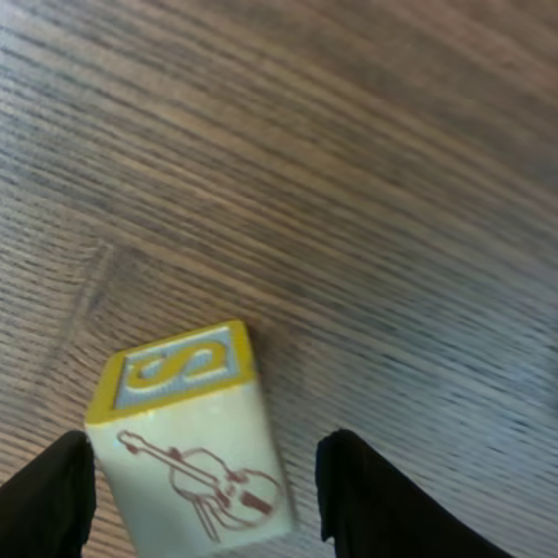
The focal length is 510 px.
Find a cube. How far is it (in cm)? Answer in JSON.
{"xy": [175, 417], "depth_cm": 8.1}
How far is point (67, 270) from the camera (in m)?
0.105
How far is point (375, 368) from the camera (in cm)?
11.4
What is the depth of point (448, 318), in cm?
11.1
